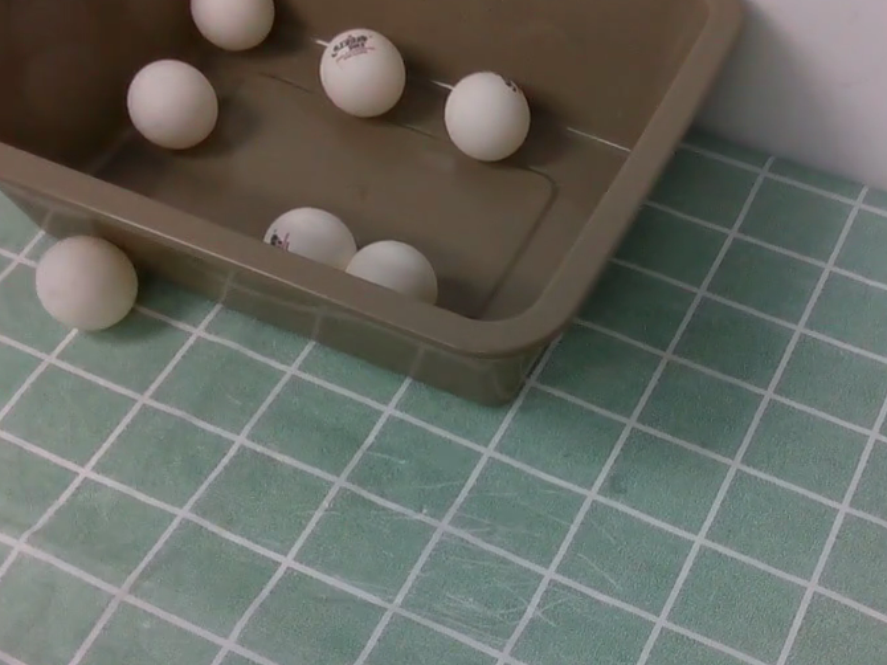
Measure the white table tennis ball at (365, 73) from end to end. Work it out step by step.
Real span ≈ 4.1 cm
Opposite edges: (319, 73), (404, 73)
Span in the image = 404 - 319 = 85 px
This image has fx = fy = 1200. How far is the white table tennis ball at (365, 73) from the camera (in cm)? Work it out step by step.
Depth = focal length · real span / span in the image = 1200 · 4.1 / 85 = 57.9 cm
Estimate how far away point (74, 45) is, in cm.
56.5
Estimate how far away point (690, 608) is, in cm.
47.4
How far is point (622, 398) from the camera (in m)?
0.527
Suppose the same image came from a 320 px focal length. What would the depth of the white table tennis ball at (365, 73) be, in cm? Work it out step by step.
Depth = focal length · real span / span in the image = 320 · 4.1 / 85 = 15.4 cm
